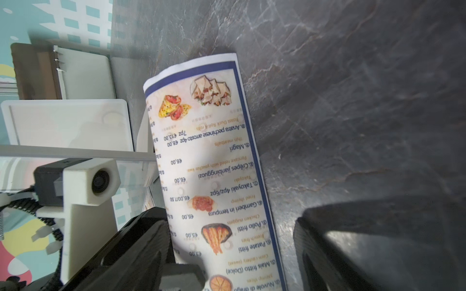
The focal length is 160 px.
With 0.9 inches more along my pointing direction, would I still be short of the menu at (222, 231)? No.
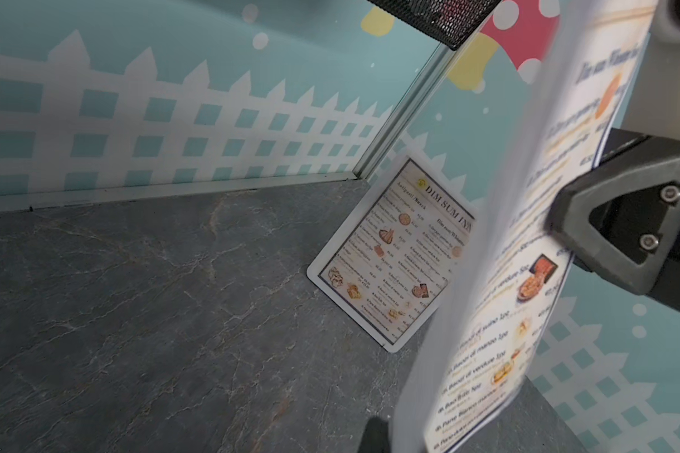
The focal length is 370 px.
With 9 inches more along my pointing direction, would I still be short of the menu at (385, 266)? Yes.
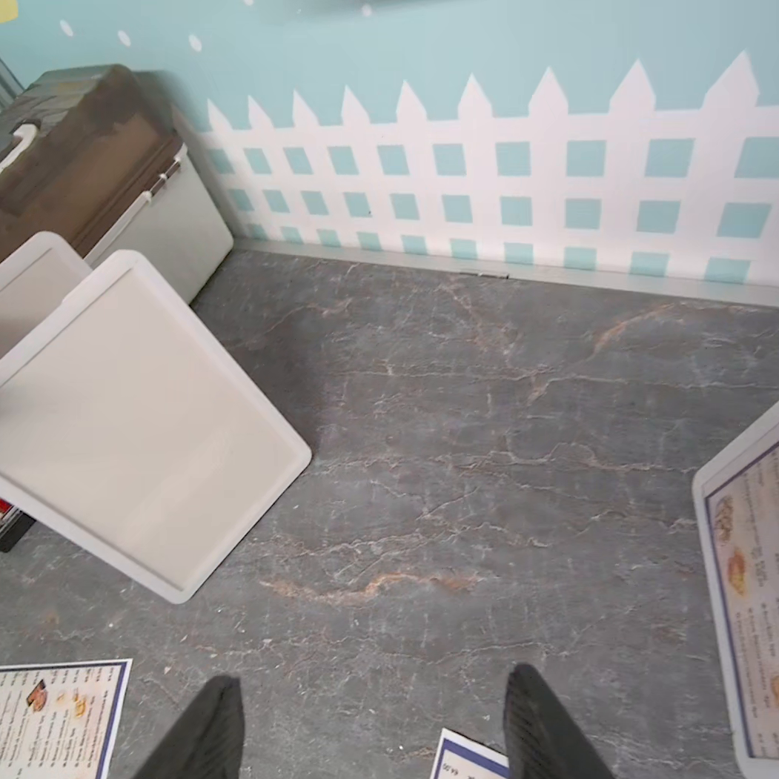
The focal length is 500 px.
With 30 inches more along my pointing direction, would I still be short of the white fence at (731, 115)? No.
